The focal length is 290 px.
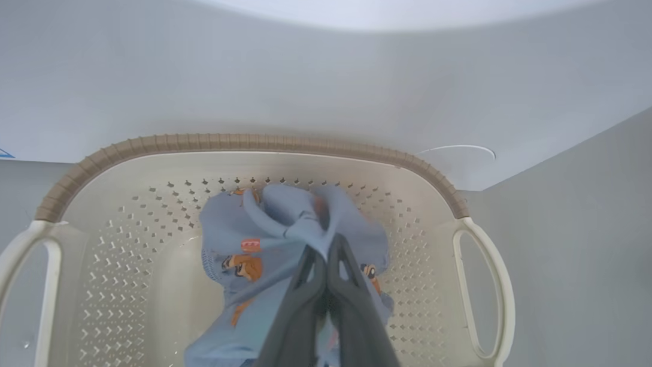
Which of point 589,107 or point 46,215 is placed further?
point 589,107

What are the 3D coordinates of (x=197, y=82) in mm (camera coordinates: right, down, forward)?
(-72, -57, 168)

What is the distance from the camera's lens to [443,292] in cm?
22.0

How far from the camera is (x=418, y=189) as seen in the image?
23.2 centimetres

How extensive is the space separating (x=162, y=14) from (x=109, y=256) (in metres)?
0.19

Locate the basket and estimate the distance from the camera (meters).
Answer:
(252, 143), 0.216 meters

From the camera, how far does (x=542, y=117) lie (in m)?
0.23

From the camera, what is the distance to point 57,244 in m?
0.18

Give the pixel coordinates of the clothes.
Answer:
(264, 231)

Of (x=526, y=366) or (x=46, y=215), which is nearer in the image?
(x=46, y=215)

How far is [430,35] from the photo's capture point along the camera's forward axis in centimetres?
14.9

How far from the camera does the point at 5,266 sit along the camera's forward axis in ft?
0.48

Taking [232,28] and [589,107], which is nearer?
[232,28]

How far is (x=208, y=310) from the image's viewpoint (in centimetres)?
27.3

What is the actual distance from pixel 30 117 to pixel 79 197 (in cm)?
5.9

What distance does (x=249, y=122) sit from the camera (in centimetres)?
20.7

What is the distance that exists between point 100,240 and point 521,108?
32.9 cm

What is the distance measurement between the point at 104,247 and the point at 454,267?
26.2 cm

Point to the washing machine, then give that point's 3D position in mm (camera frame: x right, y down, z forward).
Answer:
(336,69), at (6, -64, 169)

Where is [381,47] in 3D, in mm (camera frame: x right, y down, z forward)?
(29, -71, 156)
